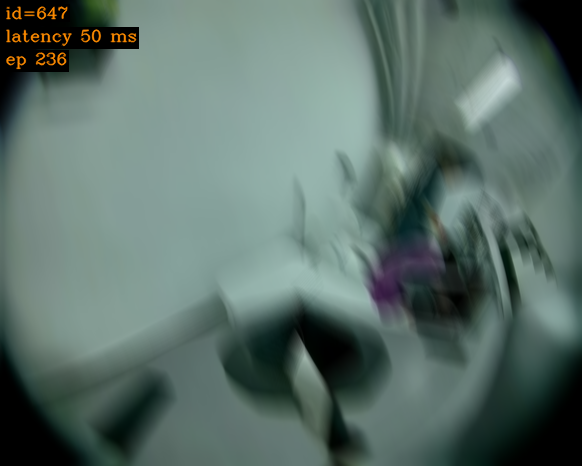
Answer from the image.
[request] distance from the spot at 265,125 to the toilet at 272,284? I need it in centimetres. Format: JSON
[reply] {"result_cm": 62}
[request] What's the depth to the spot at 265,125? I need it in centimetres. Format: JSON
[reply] {"result_cm": 46}
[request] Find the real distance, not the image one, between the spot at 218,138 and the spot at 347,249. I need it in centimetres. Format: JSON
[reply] {"result_cm": 106}
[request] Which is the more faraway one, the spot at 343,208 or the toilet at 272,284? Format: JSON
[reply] {"result": "spot at 343,208"}
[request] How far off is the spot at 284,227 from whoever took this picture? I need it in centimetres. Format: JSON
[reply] {"result_cm": 92}
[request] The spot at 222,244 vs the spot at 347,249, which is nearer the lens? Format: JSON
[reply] {"result": "spot at 222,244"}
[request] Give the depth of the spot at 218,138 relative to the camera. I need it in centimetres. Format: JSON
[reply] {"result_cm": 36}
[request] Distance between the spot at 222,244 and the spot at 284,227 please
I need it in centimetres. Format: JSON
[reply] {"result_cm": 45}
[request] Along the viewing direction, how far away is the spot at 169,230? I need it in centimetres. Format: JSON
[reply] {"result_cm": 36}
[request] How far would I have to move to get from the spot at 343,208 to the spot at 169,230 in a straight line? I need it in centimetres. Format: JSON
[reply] {"result_cm": 86}
